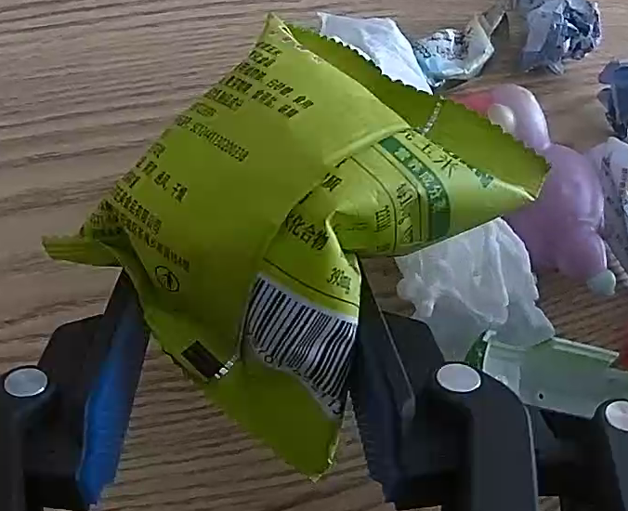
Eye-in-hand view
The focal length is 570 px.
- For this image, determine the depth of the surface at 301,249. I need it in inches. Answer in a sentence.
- The surface at 301,249 is at a depth of 3.6 inches.
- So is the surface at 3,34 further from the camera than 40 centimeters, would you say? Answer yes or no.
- no
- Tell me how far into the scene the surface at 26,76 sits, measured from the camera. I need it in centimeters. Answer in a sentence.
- The surface at 26,76 is at a depth of 19.2 centimeters.
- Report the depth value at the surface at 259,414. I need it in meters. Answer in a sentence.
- The depth of the surface at 259,414 is 0.104 meters.
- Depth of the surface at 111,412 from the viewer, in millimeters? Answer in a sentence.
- Measured from the camera, the surface at 111,412 is 80 millimeters away.
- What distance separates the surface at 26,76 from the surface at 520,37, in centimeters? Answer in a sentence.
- The distance of the surface at 26,76 from the surface at 520,37 is about 21.5 centimeters.
